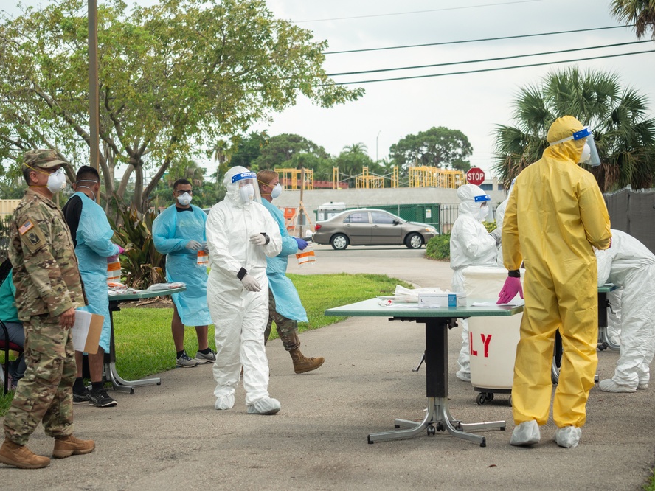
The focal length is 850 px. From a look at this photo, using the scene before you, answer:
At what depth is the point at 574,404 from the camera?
18.0 ft

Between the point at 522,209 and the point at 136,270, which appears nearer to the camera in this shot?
the point at 522,209

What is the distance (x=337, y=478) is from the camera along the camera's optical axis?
16.3ft

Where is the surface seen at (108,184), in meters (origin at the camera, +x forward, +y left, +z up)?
(25.45, 6.61, 1.83)

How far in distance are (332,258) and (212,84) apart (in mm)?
6890

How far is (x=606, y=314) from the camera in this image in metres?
9.33

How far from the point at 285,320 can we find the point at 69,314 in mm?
3193

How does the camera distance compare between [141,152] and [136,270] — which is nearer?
[136,270]

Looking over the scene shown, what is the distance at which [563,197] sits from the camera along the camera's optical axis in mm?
5597

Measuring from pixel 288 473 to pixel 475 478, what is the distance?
1.11m

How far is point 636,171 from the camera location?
22041 mm

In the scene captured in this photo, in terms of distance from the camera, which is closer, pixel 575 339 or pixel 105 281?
pixel 575 339

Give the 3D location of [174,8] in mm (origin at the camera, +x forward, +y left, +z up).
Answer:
(25281, 4577, 7092)

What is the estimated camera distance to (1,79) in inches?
996

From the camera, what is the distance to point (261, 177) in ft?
28.3

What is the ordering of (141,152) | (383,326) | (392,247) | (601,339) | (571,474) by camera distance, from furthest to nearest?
1. (392,247)
2. (141,152)
3. (383,326)
4. (601,339)
5. (571,474)

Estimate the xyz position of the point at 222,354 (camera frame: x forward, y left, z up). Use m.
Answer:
(6.97, 0.87, -0.90)

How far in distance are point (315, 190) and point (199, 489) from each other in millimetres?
61951

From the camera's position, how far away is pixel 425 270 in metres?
21.6

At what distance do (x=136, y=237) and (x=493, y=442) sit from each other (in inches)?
402

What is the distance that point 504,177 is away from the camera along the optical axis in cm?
2386

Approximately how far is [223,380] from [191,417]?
45 cm

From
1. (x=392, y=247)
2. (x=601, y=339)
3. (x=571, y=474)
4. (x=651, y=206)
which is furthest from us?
(x=392, y=247)
